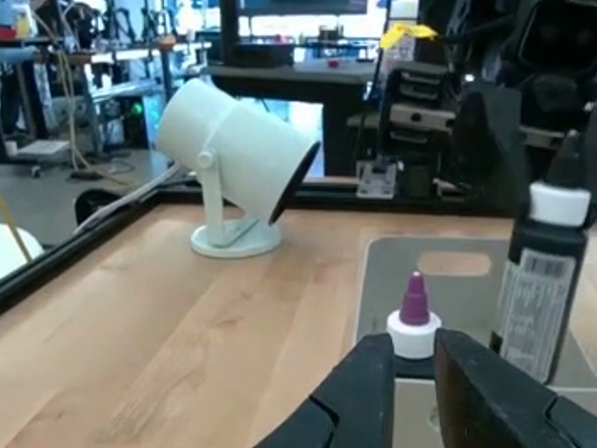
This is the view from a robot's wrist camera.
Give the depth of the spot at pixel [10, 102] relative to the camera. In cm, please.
Roughly 412.2 cm.

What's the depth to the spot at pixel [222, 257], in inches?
The spot at pixel [222, 257] sits about 24.3 in away.

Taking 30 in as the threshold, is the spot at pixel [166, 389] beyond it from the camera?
No.

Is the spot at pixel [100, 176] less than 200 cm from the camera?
No.

